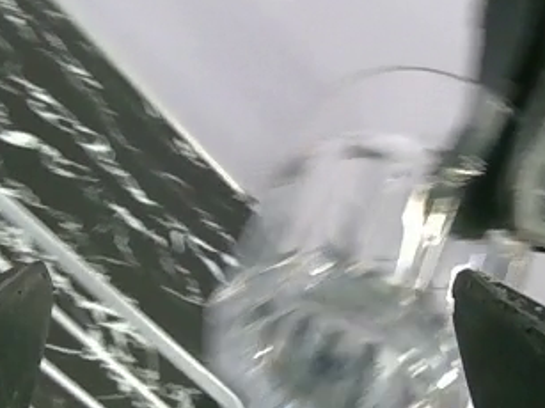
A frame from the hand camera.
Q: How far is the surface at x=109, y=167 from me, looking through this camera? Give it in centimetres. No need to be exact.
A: Depth: 60 centimetres.
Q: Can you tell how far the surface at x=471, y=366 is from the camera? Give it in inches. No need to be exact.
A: 5 inches.
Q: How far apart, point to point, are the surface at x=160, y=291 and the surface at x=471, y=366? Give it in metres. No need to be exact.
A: Just about 0.44 metres.
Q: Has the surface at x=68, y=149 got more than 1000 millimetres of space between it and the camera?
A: no
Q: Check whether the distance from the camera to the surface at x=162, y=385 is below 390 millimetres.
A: no
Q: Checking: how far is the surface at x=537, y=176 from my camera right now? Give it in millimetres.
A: Close to 187 millimetres.
